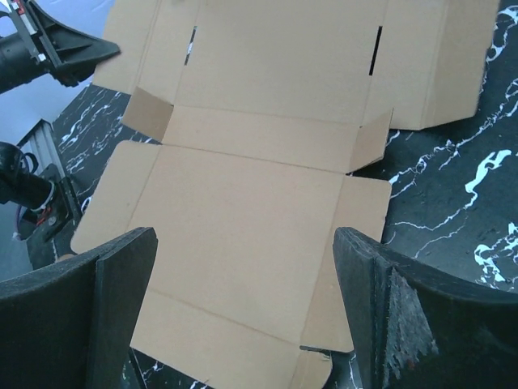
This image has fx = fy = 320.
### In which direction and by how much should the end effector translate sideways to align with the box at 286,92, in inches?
right 1.8 inches

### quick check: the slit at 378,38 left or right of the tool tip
right

